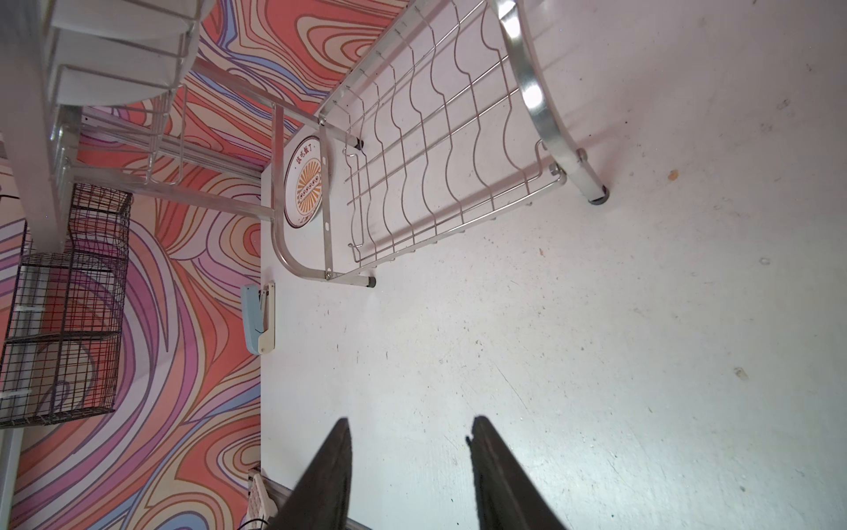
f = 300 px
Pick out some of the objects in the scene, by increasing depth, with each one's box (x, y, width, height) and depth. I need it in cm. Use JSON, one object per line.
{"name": "white plate", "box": [49, 30, 150, 76], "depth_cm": 14.7}
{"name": "metal dish rack", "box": [71, 0, 538, 287], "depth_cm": 38.0}
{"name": "round white sign", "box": [284, 136, 38, 92], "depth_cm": 63.9}
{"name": "light blue plastic object", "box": [240, 284, 25, 72], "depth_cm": 66.0}

